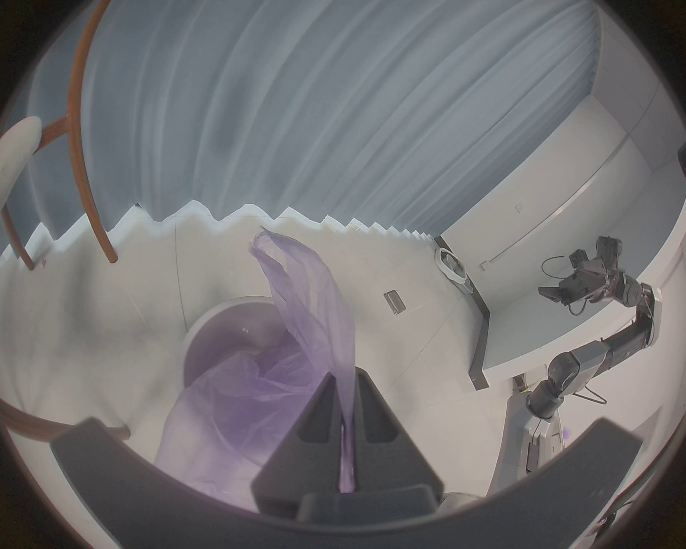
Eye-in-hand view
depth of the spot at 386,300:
85.8 cm
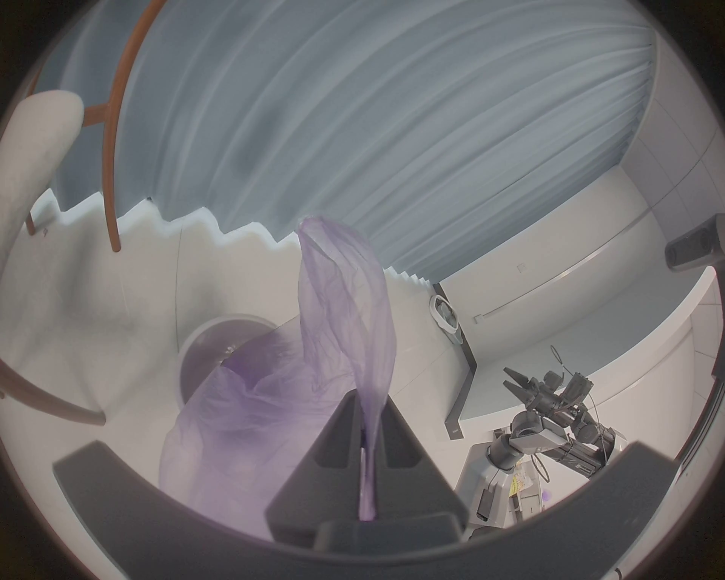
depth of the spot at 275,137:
36.0 cm
